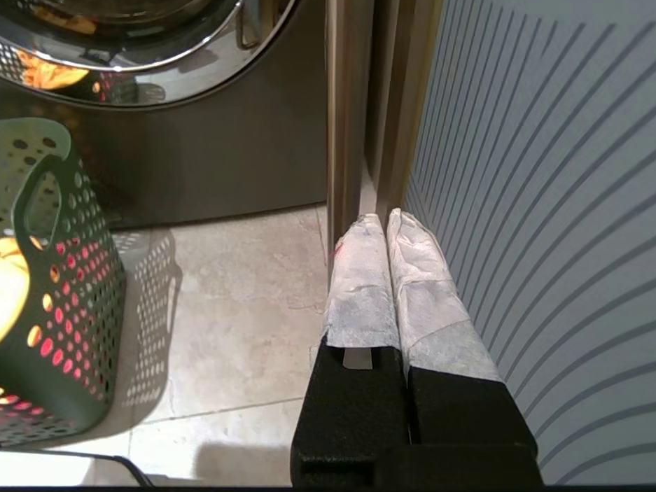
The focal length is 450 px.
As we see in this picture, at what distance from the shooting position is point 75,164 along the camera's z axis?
620mm

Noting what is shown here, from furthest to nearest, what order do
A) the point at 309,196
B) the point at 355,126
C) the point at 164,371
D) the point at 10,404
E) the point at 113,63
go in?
1. the point at 309,196
2. the point at 164,371
3. the point at 113,63
4. the point at 10,404
5. the point at 355,126

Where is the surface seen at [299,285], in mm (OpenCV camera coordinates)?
(-54, 75, 848)

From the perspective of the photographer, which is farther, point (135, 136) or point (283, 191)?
point (283, 191)

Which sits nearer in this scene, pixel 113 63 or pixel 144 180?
pixel 113 63

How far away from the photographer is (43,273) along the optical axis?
0.520 m

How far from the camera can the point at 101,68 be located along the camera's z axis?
0.627m

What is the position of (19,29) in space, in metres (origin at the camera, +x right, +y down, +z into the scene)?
(-0.397, -0.279, 0.593)

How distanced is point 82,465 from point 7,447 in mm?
120

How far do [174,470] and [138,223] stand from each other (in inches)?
18.26

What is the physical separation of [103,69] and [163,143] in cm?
15.1

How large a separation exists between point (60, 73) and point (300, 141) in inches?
14.40

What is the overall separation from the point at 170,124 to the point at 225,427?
0.482m

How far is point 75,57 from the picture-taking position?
61.9cm

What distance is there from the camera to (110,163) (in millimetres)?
774

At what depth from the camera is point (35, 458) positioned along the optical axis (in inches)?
25.95

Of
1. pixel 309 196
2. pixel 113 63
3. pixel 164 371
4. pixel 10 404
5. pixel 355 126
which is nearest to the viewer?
pixel 355 126

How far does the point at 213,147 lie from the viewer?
0.778m

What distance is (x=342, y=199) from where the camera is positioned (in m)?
0.334

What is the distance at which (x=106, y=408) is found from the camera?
69.5 cm

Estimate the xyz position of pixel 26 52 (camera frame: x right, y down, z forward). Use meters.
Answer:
(-0.395, -0.254, 0.604)

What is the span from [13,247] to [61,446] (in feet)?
1.006
